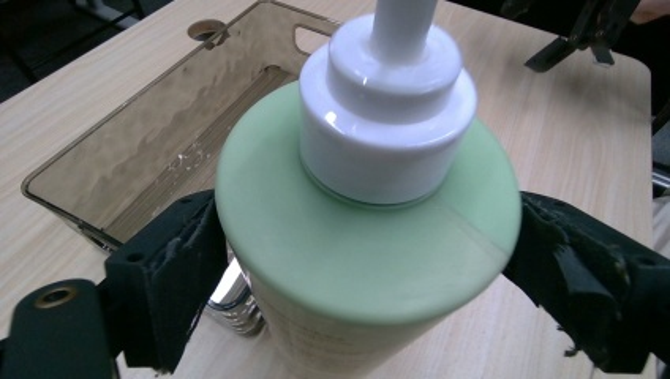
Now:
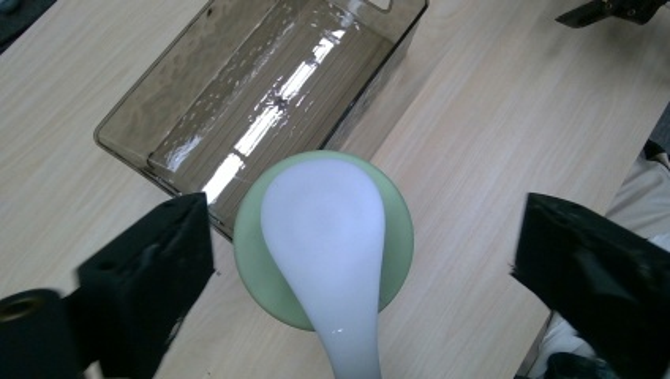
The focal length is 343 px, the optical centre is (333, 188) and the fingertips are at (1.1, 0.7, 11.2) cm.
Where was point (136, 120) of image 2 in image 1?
[88, 178]
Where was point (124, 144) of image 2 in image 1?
[66, 207]
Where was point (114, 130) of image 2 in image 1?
[55, 184]
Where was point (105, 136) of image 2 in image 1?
[39, 189]
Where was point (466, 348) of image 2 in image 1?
out of view
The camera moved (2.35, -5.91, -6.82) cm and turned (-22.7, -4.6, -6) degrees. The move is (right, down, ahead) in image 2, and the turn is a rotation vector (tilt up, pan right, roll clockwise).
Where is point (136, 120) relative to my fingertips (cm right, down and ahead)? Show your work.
Same point in image 1: (88, 178)
Lens distortion: small
Corrected for the turn = (88, 178) rotated by (22.7, 4.6, 6) degrees = (114, 11)
Shift in y = 11 - 120 = -109 px
Pixels from centre = 11 - 188 = -177 px
Depth = (focal length · move down - pixels from centre · move ahead) / shift = (343 · (-5.91) - (-177) · (-6.82)) / (-109) = (-2027.13 - 1207.14) / (-109) = -3234.27 / (-109) = 29.7 cm
Right of the camera ≈ -17.2 cm
Down from the camera ≈ -6.0 cm
Offset = (right, down, depth) - fingertips = (-17.2, -6.0, 29.7) - (1.1, 0.7, 11.2) = (-18.3, -6.7, 18.5) cm
If I closed now, would that point be between the fingertips? no
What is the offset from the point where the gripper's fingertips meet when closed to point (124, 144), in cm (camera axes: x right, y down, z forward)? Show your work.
Same point in image 1: (66, 207)
Lens distortion: small
Corrected for the turn = (66, 207) rotated by (22.7, 4.6, 6) degrees = (97, 41)
Shift in y = 41 - 144 = -103 px
Pixels from centre = 41 - 188 = -147 px
Depth = (focal length · move down - pixels from centre · move ahead) / shift = (343 · (-5.91) - (-147) · (-6.82)) / (-103) = (-2027.13 - 1002.54) / (-103) = -3029.67 / (-103) = 29.4 cm
Right of the camera ≈ -18.1 cm
Down from the camera ≈ -3.8 cm
Offset = (right, down, depth) - fingertips = (-18.1, -3.8, 29.4) - (1.1, 0.7, 11.2) = (-19.2, -4.5, 18.2) cm
If I closed now, would that point be between the fingertips? no
